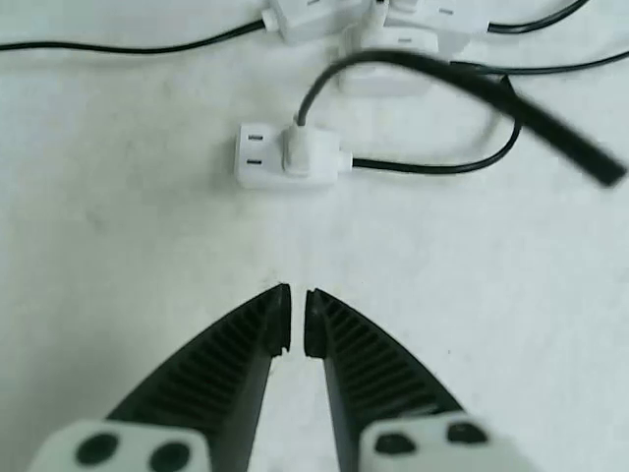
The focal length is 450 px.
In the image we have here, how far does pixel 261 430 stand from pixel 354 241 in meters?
0.101

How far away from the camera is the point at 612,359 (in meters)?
0.222

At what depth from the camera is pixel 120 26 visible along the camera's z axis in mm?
240

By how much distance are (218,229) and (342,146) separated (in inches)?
3.04

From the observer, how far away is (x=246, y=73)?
0.779 ft

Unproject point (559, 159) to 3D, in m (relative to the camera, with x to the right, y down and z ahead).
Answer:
(0.131, -0.036, 0.235)

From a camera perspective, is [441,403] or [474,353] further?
[474,353]

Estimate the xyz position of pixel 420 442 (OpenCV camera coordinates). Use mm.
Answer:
(18, 35, 73)

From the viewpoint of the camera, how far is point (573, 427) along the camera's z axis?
8.56 inches

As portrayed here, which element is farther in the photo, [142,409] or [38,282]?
[38,282]

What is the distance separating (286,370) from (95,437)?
0.150 metres

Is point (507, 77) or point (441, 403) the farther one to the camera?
point (507, 77)

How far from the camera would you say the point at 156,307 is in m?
0.219

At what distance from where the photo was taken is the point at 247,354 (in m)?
0.101

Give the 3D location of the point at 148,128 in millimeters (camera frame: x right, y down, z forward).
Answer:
(-83, -52, 233)

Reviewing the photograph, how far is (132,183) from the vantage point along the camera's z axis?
0.228 m

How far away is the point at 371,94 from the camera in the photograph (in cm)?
23.7

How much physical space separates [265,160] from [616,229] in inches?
7.24

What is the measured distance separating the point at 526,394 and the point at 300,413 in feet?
0.363

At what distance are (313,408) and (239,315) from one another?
0.120 m

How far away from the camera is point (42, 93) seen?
23.5 centimetres
